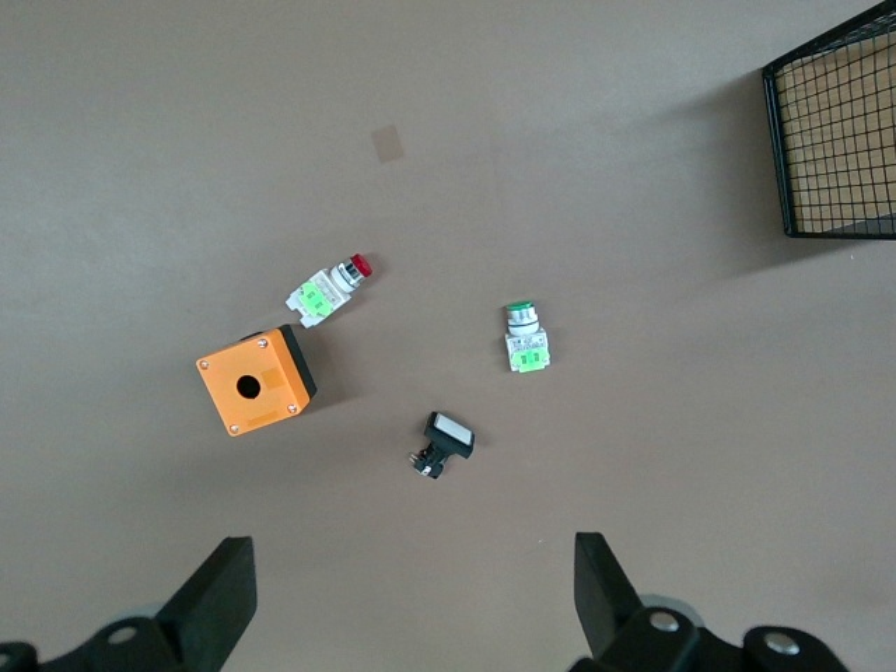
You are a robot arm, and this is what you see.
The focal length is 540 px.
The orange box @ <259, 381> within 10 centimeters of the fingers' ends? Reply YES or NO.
NO

